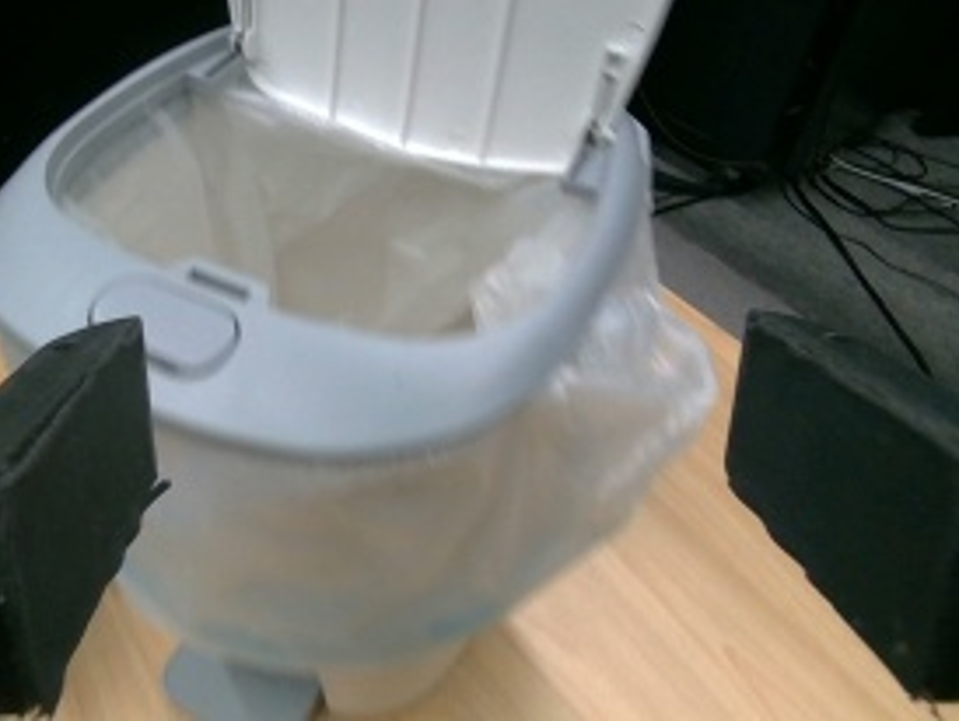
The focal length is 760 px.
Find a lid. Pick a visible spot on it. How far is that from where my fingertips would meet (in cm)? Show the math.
Where the fingertips would meet: pixel (437, 344), depth ≈ 11.2 cm
Lid: pixel (446, 8), depth ≈ 27.3 cm
Ahead = object depth − fingertip depth = 27.3 − 11.2 = 16.1 cm
Right of the fingertips ≈ 1.6 cm
Down from the fingertips ≈ -11.1 cm
Straight-line distance = √(ahead² + right² + down²) = √(16.1² + 1.6² + (-11.1)²) = 19.6 cm
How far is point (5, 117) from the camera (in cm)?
133.9
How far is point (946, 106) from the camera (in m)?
1.898
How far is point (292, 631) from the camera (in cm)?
24.3
